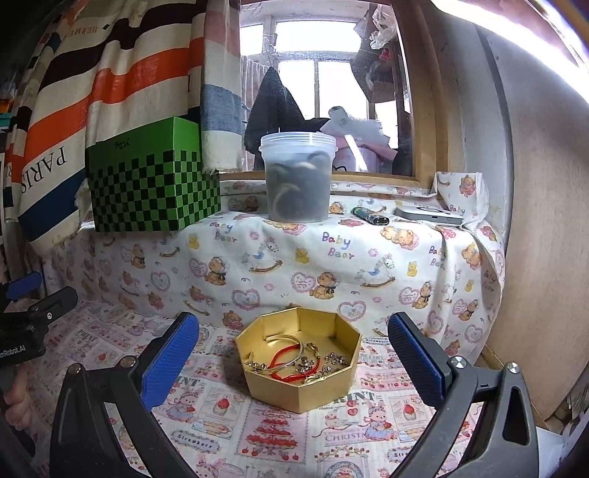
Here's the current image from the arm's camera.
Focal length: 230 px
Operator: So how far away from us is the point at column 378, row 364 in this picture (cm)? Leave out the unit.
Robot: 22.3
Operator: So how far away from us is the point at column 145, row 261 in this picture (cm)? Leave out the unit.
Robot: 27.7
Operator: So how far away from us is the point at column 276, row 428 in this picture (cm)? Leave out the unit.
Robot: 14.7
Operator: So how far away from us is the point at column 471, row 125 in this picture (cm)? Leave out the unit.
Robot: 25.8
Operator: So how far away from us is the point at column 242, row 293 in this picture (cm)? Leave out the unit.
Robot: 27.3
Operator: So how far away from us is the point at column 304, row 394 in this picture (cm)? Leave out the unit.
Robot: 15.6
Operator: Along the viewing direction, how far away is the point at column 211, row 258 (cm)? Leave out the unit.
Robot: 26.5
